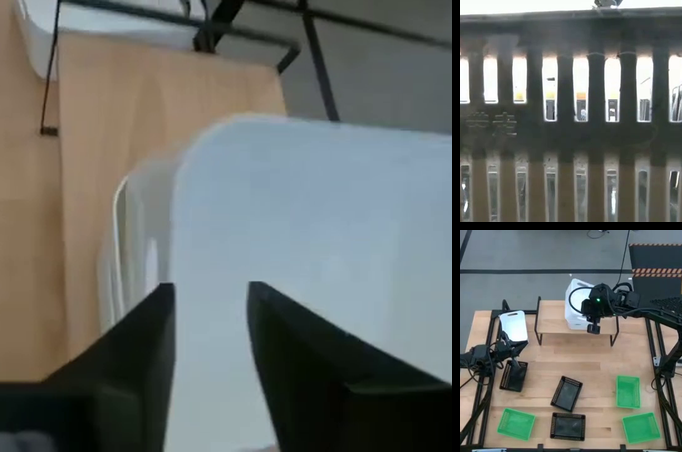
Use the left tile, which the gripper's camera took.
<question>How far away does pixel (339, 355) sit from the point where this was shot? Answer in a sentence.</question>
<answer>From the viewpoint of this photo, pixel (339, 355) is 6.8 centimeters away.</answer>
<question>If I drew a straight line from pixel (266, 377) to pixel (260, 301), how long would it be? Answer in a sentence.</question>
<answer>As the crow flies, pixel (266, 377) to pixel (260, 301) is 1.7 centimeters.</answer>
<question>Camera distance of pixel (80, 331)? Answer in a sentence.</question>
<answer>Pixel (80, 331) sits 23.3 centimeters from the camera.</answer>
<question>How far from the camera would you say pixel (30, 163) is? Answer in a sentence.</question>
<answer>Pixel (30, 163) appears at a camera distance of 39.8 centimeters.</answer>
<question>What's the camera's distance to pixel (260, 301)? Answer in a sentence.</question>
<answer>Pixel (260, 301) has a depth from the camera of 9.5 centimeters.</answer>
